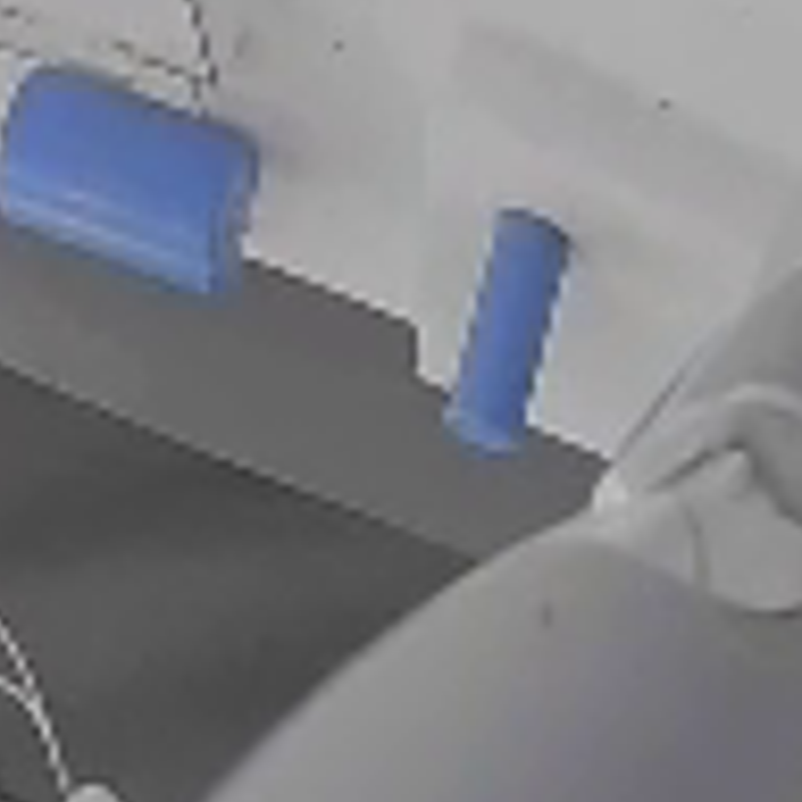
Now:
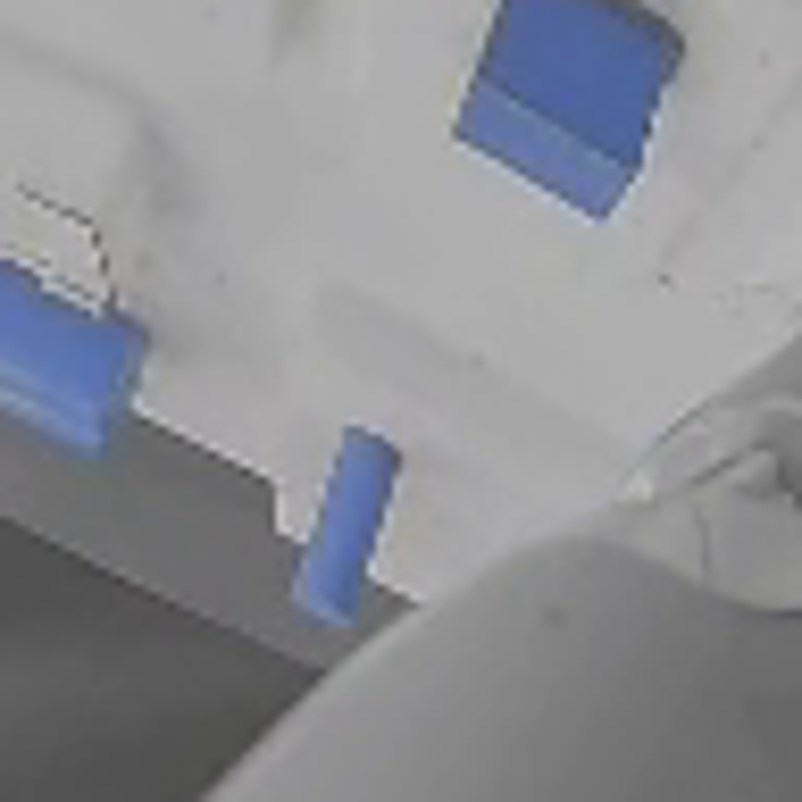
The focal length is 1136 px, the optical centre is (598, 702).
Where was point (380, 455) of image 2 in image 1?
[543, 242]
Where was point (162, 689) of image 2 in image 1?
[309, 581]
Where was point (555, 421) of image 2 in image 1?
[778, 163]
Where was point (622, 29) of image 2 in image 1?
out of view
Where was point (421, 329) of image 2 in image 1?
[605, 56]
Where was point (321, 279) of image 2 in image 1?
[475, 7]
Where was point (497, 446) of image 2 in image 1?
[688, 209]
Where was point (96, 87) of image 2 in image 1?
out of view
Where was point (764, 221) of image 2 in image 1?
out of view
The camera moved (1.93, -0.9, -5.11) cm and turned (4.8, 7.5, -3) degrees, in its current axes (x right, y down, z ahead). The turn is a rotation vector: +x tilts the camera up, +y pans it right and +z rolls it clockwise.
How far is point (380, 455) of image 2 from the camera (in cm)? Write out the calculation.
Same point in image 1: (543, 242)
Lens distortion: too large to triangulate
Estimated depth ≈ 26.2 cm
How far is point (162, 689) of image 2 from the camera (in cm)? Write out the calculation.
Same point in image 1: (309, 581)
Lens distortion: too large to triangulate
Estimated depth ≈ 122.1 cm
